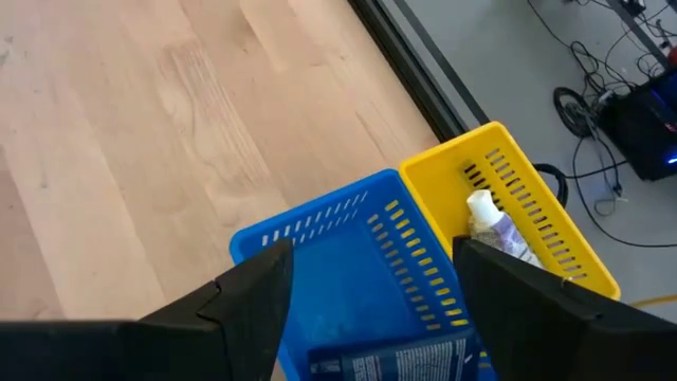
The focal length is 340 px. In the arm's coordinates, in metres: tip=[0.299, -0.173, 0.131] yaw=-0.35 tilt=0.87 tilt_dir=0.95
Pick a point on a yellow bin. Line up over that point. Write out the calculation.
Yellow bin: pixel (478, 162)
Where the gripper would land: (296, 307)
Offset right in the image ~ 0.142 m
Offset up in the image ~ 0.118 m
Image right, in the arm's axes = (cos(yaw), sin(yaw)) = (cos(-0.35), sin(-0.35)) = (0.939, -0.343)
Image up, in the arm's axes = (-sin(yaw), cos(yaw)) = (0.343, 0.939)
Move = offset right * image right + offset up * image up = 0.142 * (0.939, -0.343) + 0.118 * (0.343, 0.939) = (0.174, 0.062) m
New position = tip + move = (0.299, -0.173) + (0.174, 0.062) = (0.473, -0.111) m
Distance to move = sqrt(0.174**2 + 0.062**2) = 0.185 m
Lined up to begin with (within 0.02 m)? 0.185 >= 0.02, so no
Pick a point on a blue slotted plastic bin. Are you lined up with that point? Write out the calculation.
Blue slotted plastic bin: pixel (374, 289)
Where the gripper would land: (296, 307)
Offset right in the image ~ 0.054 m
Offset up in the image ~ 0.013 m
Image right, in the arm's axes = (cos(yaw), sin(yaw)) = (cos(-0.35), sin(-0.35)) = (0.939, -0.343)
Image up, in the arm's axes = (-sin(yaw), cos(yaw)) = (0.343, 0.939)
Move = offset right * image right + offset up * image up = 0.054 * (0.939, -0.343) + 0.013 * (0.343, 0.939) = (0.055, -0.006) m
New position = tip + move = (0.299, -0.173) + (0.055, -0.006) = (0.354, -0.179) m
Distance to move = sqrt(0.055**2 + (-0.006)**2) = 0.055 m
Lined up (within 0.02 m)? 0.055 >= 0.02, so no
